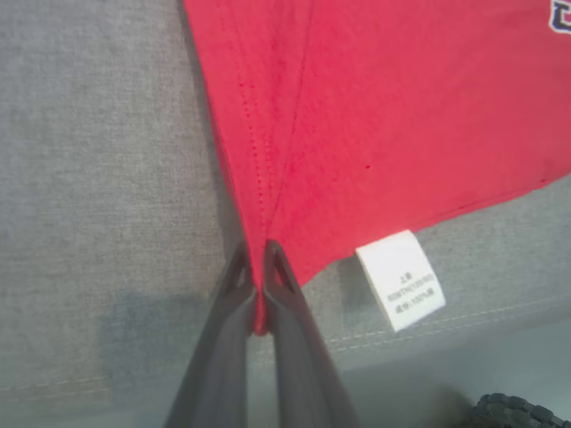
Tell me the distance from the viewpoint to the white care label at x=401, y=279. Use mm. 114 mm.
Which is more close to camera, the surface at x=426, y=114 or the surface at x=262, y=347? The surface at x=262, y=347.
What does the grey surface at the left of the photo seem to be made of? It seems to be made of woven fabric.
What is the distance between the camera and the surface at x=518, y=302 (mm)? 164 mm.
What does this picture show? A dark two-fingered gripper is pinching the edge of a red garment with a white tag, which lies on a grey fabric surface.
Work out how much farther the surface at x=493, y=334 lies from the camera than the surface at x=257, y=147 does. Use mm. 49 mm.
